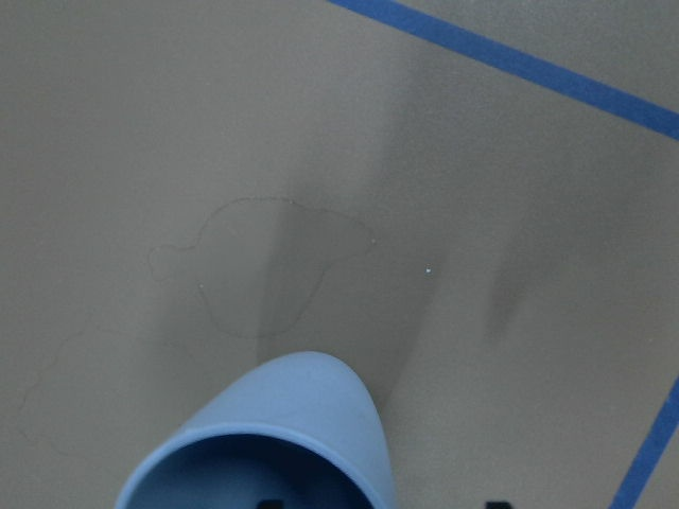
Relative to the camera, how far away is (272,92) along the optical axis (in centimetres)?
22.5

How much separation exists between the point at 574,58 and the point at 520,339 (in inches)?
4.97

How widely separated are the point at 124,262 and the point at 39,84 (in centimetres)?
9.5

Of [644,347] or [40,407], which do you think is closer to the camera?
[644,347]

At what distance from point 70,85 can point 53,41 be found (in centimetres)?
2.2

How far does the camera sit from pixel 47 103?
236 millimetres

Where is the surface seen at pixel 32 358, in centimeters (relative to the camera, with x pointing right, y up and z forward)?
(-15.7, -5.4, 24.9)

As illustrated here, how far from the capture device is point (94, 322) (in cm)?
24.4

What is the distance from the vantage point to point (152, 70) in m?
0.23

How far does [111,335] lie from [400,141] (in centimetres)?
17.0

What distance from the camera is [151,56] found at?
9.00 inches

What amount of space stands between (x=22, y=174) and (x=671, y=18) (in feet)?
1.00

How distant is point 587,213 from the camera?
217 millimetres

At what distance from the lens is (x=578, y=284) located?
220mm

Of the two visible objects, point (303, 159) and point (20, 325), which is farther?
point (20, 325)

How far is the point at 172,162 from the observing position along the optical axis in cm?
23.3

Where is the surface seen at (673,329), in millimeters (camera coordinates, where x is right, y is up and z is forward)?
(149, -34, 218)

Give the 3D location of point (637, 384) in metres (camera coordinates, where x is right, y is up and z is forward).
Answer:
(0.135, -0.060, 0.222)

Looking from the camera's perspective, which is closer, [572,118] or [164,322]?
[572,118]

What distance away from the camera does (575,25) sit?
0.689ft

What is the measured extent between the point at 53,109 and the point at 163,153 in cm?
5.9
